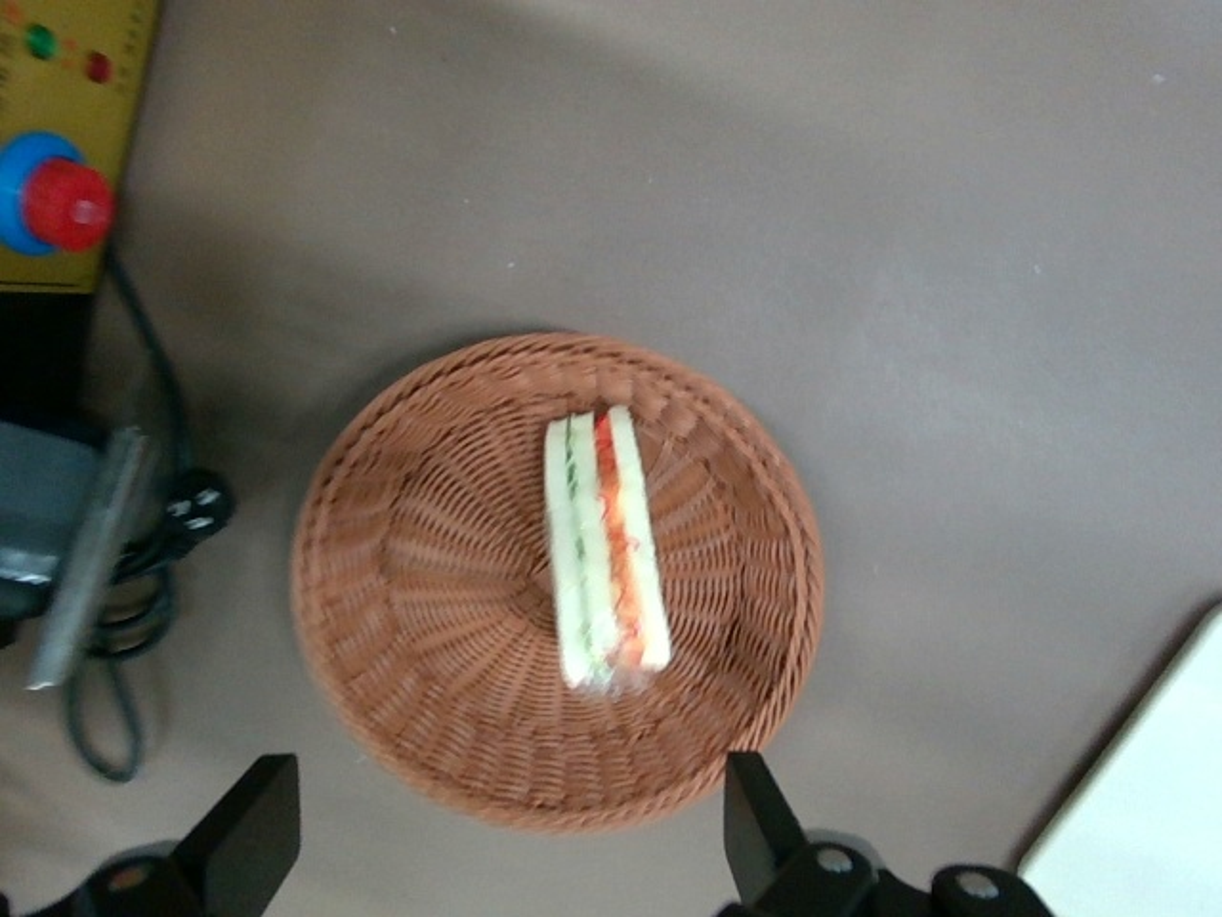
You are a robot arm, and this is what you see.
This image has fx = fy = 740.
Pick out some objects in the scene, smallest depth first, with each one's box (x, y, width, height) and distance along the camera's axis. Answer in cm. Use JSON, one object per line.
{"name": "wrapped sandwich", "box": [544, 407, 128, 285], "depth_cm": 33.0}
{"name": "gray metal device", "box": [0, 422, 99, 164], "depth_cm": 37.6}
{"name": "brown wicker basket", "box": [292, 334, 531, 497], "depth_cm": 44.8}
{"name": "white board", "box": [1020, 611, 202, 306], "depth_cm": 49.3}

